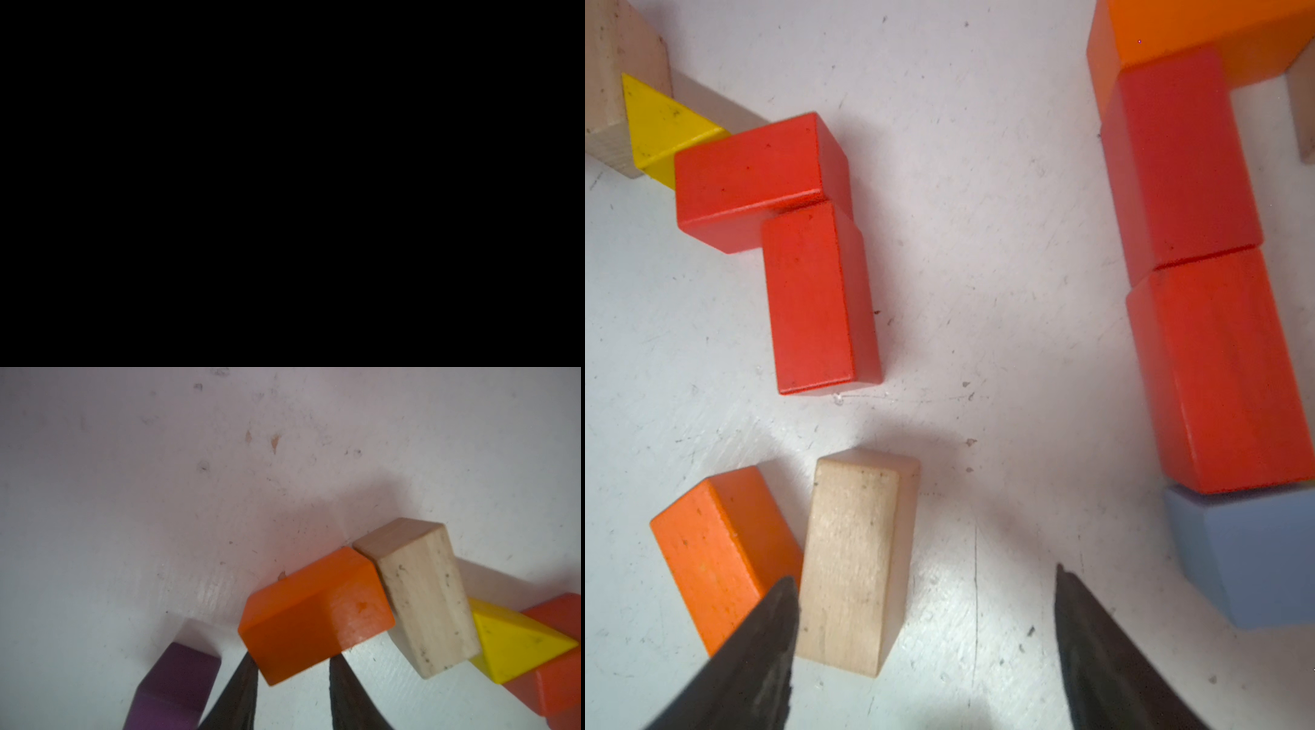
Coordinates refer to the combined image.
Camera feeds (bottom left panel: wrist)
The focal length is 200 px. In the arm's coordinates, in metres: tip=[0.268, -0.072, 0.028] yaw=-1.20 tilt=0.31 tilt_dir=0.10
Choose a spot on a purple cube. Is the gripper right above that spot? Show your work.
Purple cube: at (178, 678)
Going straight down, the gripper lands at: (291, 660)
Gap right in the picture ≈ -0.052 m
Gap up in the picture ≈ -0.008 m
Picture right, in the arm's axes = (cos(yaw), sin(yaw)) = (cos(-1.20), sin(-1.20)) = (0.362, -0.932)
Picture up, in the arm's axes = (-sin(yaw), cos(yaw)) = (0.932, 0.362)
Move = gap right * picture right + gap up * picture up = -0.052 * (0.362, -0.932) + (-0.008) * (0.932, 0.362) = (-0.026, 0.046) m
New position = tip + move = (0.268, -0.072) + (-0.026, 0.046) = (0.242, -0.026) m
Distance to move = sqrt((-0.026)^2 + 0.046^2) = 0.053 m
Lined up (within 0.02 m)? 0.053 >= 0.02, so no
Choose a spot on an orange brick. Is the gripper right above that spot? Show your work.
Orange brick: at (313, 612)
Going straight down, the gripper lands at: (291, 660)
Gap right in the picture ≈ 0.008 m
Gap up in the picture ≈ 0.028 m
Picture right, in the arm's axes = (cos(yaw), sin(yaw)) = (cos(-1.20), sin(-1.20)) = (0.362, -0.932)
Picture up, in the arm's axes = (-sin(yaw), cos(yaw)) = (0.932, 0.362)
Move = gap right * picture right + gap up * picture up = 0.008 * (0.362, -0.932) + 0.028 * (0.932, 0.362) = (0.029, 0.003) m
New position = tip + move = (0.268, -0.072) + (0.029, 0.003) = (0.297, -0.069) m
Distance to move = sqrt(0.029^2 + 0.003^2) = 0.029 m
Lined up (within 0.02 m)? 0.029 >= 0.02, so no
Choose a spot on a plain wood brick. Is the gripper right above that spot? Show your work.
Plain wood brick: at (424, 600)
Going straight down, the gripper lands at: (291, 660)
Gap right in the picture ≈ 0.053 m
Gap up in the picture ≈ 0.032 m
Picture right, in the arm's axes = (cos(yaw), sin(yaw)) = (cos(-1.20), sin(-1.20)) = (0.362, -0.932)
Picture up, in the arm's axes = (-sin(yaw), cos(yaw)) = (0.932, 0.362)
Move = gap right * picture right + gap up * picture up = 0.053 * (0.362, -0.932) + 0.032 * (0.932, 0.362) = (0.049, -0.038) m
New position = tip + move = (0.268, -0.072) + (0.049, -0.038) = (0.317, -0.110) m
Distance to move = sqrt(0.049^2 + (-0.038)^2) = 0.062 m
Lined up (within 0.02 m)? 0.062 >= 0.02, so no
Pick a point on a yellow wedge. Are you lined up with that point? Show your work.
Yellow wedge: at (515, 647)
Going straight down, the gripper lands at: (291, 660)
Gap right in the picture ≈ 0.098 m
Gap up in the picture ≈ 0.010 m
Picture right, in the arm's axes = (cos(yaw), sin(yaw)) = (cos(-1.20), sin(-1.20)) = (0.362, -0.932)
Picture up, in the arm's axes = (-sin(yaw), cos(yaw)) = (0.932, 0.362)
Move = gap right * picture right + gap up * picture up = 0.098 * (0.362, -0.932) + 0.010 * (0.932, 0.362) = (0.045, -0.088) m
New position = tip + move = (0.268, -0.072) + (0.045, -0.088) = (0.313, -0.160) m
Distance to move = sqrt(0.045^2 + (-0.088)^2) = 0.099 m
Lined up (within 0.02 m)? 0.099 >= 0.02, so no
